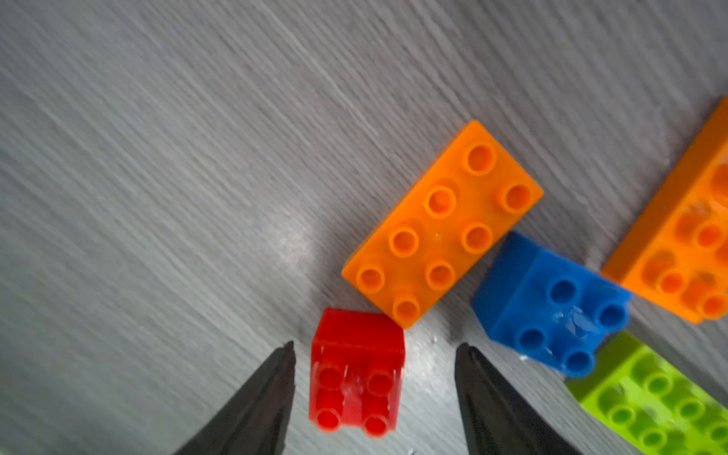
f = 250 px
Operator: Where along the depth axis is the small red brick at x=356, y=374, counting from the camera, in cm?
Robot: It's 8.4 cm away.
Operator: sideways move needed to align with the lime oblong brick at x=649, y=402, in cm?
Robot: Just about 10.1 cm to the right.
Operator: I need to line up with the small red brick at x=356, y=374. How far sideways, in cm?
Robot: Should be 0.5 cm to the left.
